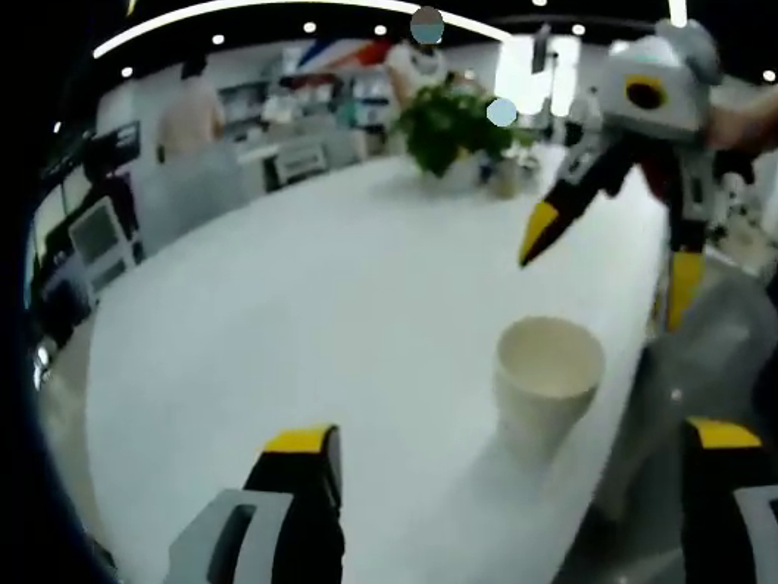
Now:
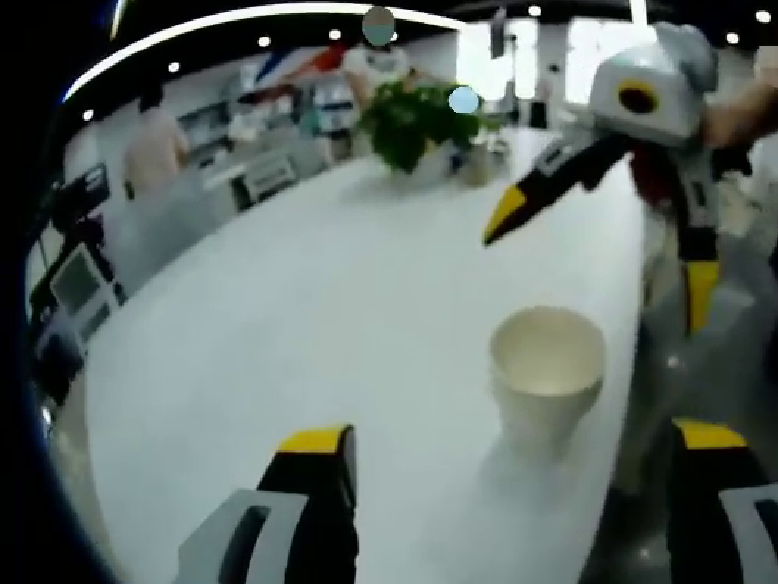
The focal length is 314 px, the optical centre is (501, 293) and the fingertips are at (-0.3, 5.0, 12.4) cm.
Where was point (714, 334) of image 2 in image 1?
[709, 368]
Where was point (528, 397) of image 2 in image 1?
[525, 396]
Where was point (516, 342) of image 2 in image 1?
[522, 343]
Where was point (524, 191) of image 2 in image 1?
[554, 205]
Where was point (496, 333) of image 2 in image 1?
[503, 336]
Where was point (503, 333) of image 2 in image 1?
[510, 337]
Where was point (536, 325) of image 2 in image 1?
[541, 330]
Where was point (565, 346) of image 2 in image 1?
[565, 351]
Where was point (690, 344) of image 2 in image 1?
[686, 375]
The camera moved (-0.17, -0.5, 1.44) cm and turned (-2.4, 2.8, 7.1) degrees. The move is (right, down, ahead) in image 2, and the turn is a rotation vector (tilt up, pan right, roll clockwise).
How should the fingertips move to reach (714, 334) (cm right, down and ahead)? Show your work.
Match in image 1: (709, 368)
Lens distortion: too large to triangulate
Depth by eye ≈ 25.6 cm
Right of the camera ≈ 21.0 cm
Down from the camera ≈ 4.0 cm
From the fingertips = (right, down, depth) - fingertips = (21.0, 4.0, 25.6) - (-0.3, 5.0, 12.4) = (21.3, -1.0, 13.2) cm
Between the fingers? no
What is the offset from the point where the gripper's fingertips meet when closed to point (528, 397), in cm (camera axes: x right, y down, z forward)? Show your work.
Match in image 1: (525, 396)
Lens distortion: small
With the camera's turn undone = (525, 396) rotated by (2.4, -2.8, -7.1) degrees = (521, 379)
Disparity in y = 379 - 397 = -18 px
Pixels from centre = 379 - 293 = 86 px
Depth = (focal length * move down - pixels from centre * move ahead) / disparity = (314 * (-0.5) - 86 * 1.44) / (-18) = (-157 - 123.84) / (-18) = -280.84 / (-18) = 15.6 cm
Right of the camera ≈ 1.4 cm
Down from the camera ≈ 5.4 cm
From the fingertips = (right, down, depth) - fingertips = (1.4, 5.4, 15.6) - (-0.3, 5.0, 12.4) = (1.7, 0.4, 3.2) cm
Between the fingers? no
